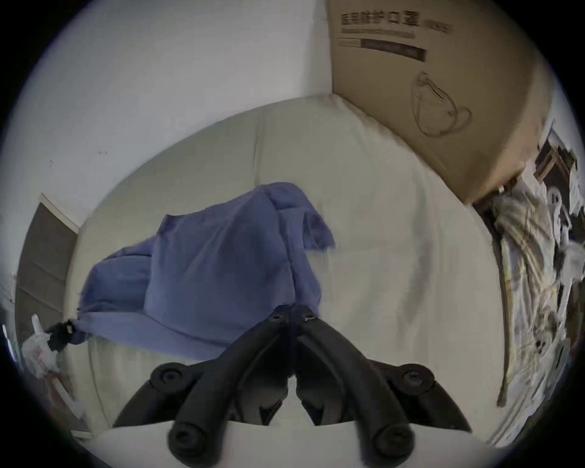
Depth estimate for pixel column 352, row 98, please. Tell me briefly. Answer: Maybe 40 cm.
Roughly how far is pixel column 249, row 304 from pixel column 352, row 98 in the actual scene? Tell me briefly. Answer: roughly 59 cm
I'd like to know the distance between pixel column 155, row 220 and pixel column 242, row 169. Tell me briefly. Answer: Straight line: 21 cm.
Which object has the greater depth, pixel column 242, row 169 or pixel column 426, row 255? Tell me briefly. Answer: The more distant is pixel column 242, row 169.
